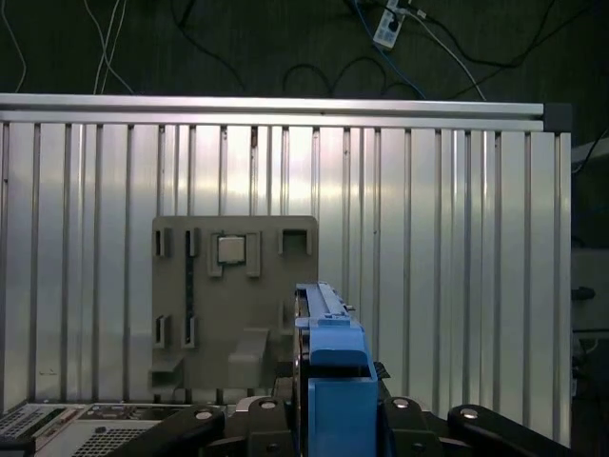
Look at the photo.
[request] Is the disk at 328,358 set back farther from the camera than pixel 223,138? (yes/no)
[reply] No
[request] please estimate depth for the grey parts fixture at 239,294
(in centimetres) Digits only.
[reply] 47.5
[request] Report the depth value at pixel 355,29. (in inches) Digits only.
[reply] 52.3
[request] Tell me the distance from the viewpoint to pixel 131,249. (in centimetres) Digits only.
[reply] 48.2
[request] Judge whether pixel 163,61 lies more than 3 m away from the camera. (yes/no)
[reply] No
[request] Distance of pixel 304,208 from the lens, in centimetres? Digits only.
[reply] 48.6
